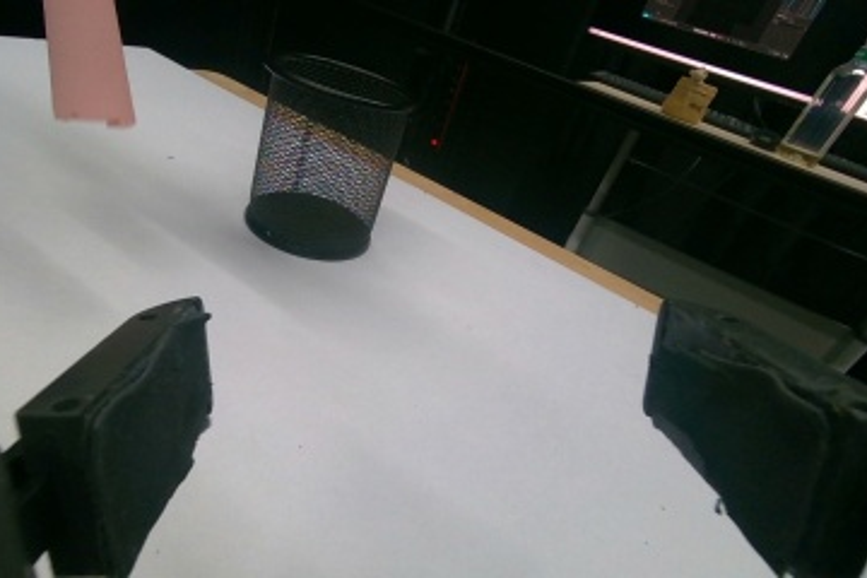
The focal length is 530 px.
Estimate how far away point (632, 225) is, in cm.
162.3
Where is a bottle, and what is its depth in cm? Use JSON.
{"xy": [846, 90], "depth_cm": 101.2}
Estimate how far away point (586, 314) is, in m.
0.36
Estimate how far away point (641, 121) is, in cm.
102.5
